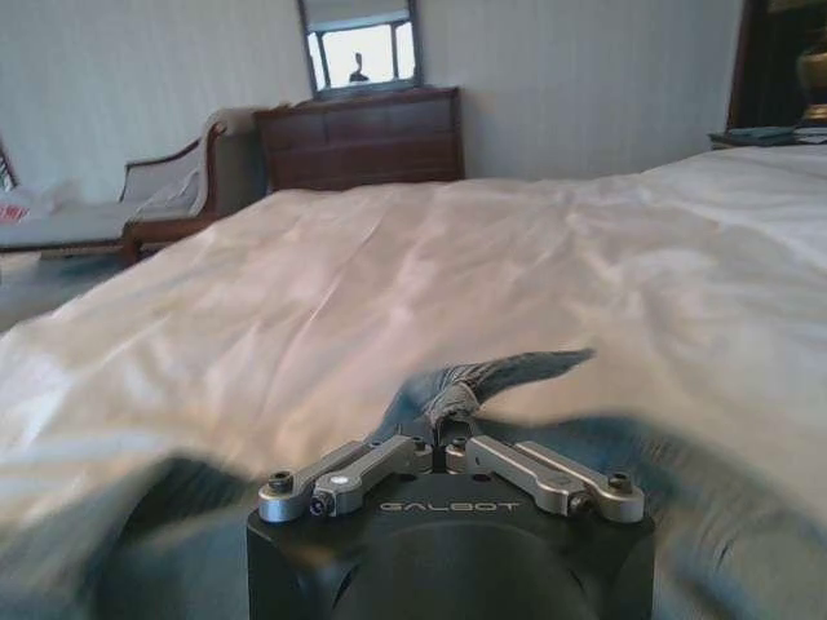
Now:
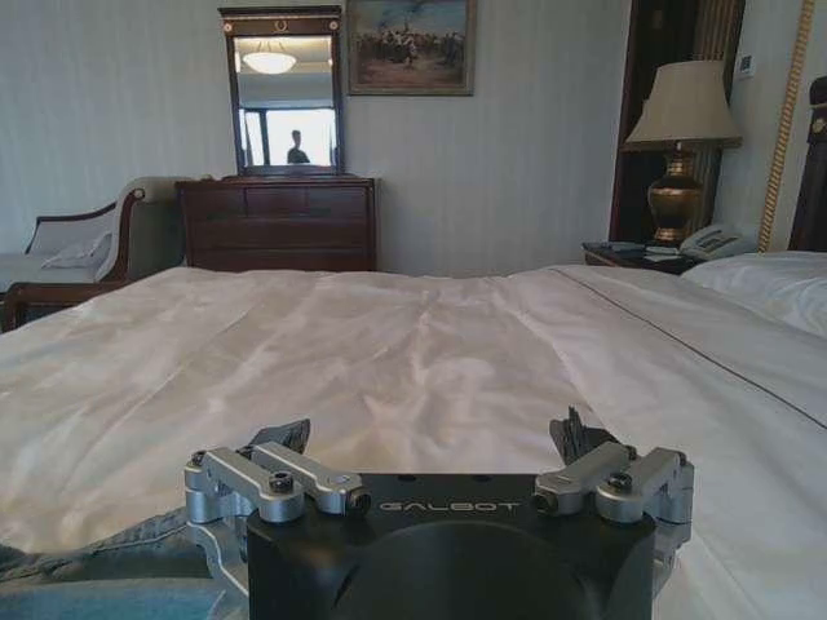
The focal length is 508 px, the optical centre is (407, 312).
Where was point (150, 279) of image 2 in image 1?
[260, 204]
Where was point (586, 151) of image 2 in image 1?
[699, 30]
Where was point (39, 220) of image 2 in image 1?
[128, 166]
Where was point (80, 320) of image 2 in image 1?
[210, 245]
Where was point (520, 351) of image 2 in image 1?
[727, 240]
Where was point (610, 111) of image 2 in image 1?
out of view
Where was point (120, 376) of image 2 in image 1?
[277, 293]
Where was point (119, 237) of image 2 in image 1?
[207, 173]
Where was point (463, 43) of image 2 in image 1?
out of view
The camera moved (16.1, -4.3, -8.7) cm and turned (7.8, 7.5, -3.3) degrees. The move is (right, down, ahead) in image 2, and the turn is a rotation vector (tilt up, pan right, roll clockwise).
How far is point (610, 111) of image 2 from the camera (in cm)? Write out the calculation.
In image 1: out of view, so can't triangulate
Estimated depth ≈ 325.1 cm
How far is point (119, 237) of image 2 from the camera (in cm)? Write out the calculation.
In image 1: (207, 173)
Lens distortion: small
Without the rotation = (207, 173) rotated by (-7.8, -7.5, 3.3) degrees = (140, 226)
Parallax in x = 140 - 119 = 21 px
Pixels from centre = 140 - 407 = -267 px
Depth = (focal length * move right - pixels from centre * move ahead) / parallax = (508 * 16.1 - (-267) * (-8.7)) / 21 = (8178.8 - 2322.9) / 21 = 5855.9 / 21 = 278.9 cm
